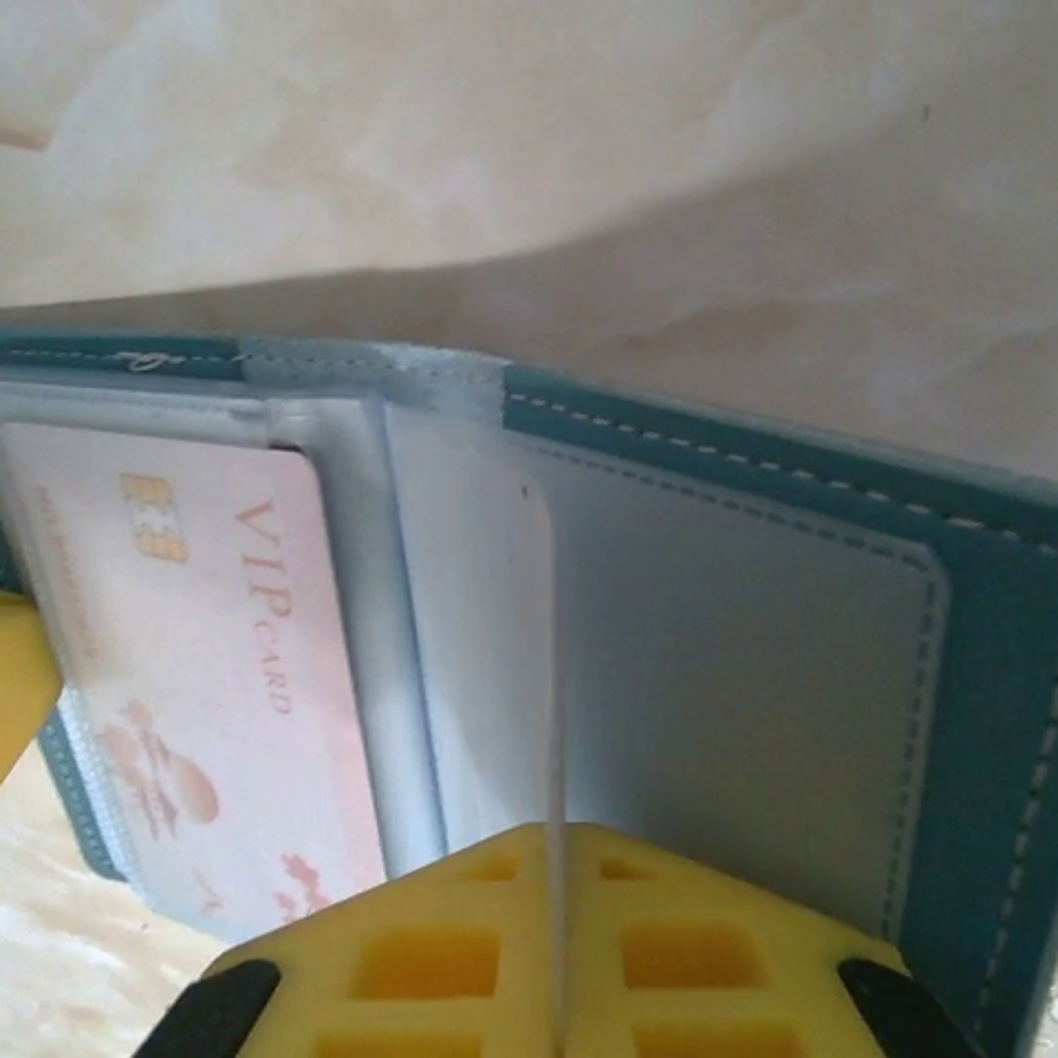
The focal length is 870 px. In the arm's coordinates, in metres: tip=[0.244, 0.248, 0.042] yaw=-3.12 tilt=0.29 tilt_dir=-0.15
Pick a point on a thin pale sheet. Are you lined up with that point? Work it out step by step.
Thin pale sheet: at (554, 662)
Spot straight below the gripper: (590, 797)
Error right in the picture: about -0.005 m
Error up in the picture: about 0.017 m
Picture right, in the arm's axes = (cos(yaw), sin(yaw)) = (cos(-3.12), sin(-3.12)) = (-1.000, -0.022)
Picture up, in the arm's axes = (-sin(yaw), cos(yaw)) = (0.022, -1.000)
Move = error right * picture right + error up * picture up = -0.005 * (-1.000, -0.022) + 0.017 * (0.022, -1.000) = (0.005, -0.017) m
Target = tip + move = (0.244, 0.248) + (0.005, -0.017) = (0.249, 0.231) m
Length of the move = sqrt(0.005^2 + (-0.017)^2) = 0.018 m
Lined up (within 0.02 m)? 0.018 < 0.02, so yes
